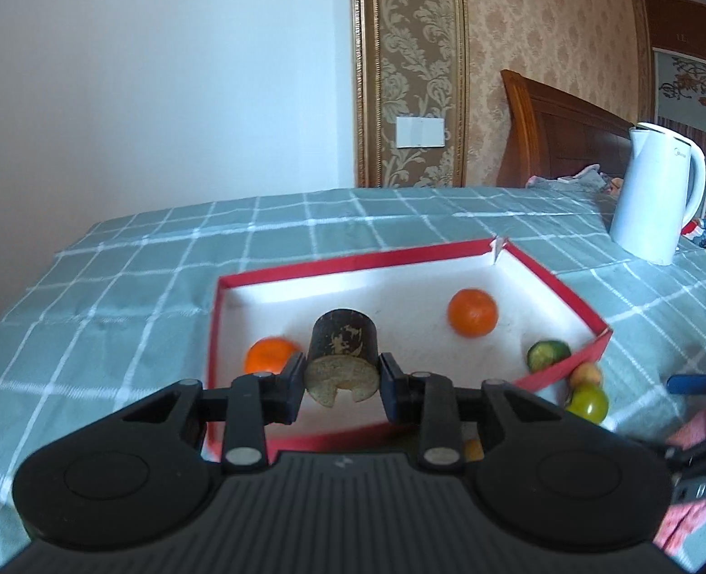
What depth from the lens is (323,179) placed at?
91.6cm

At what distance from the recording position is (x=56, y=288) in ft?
1.11

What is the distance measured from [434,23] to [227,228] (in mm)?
832

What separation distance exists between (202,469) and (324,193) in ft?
2.05

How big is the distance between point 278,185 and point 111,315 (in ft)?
2.13

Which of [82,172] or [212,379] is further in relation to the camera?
[82,172]

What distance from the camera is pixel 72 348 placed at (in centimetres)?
24.6

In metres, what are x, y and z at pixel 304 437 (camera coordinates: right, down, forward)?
(-0.025, 0.078, 0.162)

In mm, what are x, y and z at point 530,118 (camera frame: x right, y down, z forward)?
(642, -597, 980)

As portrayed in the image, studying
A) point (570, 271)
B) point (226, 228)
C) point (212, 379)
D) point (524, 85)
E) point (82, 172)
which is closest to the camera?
point (212, 379)

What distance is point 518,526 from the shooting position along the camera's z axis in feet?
0.13

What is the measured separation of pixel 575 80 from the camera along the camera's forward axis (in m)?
1.16

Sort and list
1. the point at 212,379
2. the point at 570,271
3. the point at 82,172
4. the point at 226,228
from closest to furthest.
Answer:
the point at 212,379 → the point at 570,271 → the point at 226,228 → the point at 82,172

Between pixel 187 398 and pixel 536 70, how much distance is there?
5.092 feet

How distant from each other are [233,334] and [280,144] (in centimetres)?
68.7

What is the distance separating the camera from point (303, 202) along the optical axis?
0.59 m

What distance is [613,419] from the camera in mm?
185

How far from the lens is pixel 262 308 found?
1.025ft

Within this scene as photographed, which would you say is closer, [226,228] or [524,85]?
[226,228]

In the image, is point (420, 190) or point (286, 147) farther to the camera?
point (286, 147)

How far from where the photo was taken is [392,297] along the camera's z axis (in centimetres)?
32.7

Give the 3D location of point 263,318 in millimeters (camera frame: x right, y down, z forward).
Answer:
(-81, 29, 300)

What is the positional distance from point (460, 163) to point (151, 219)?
35.58 inches
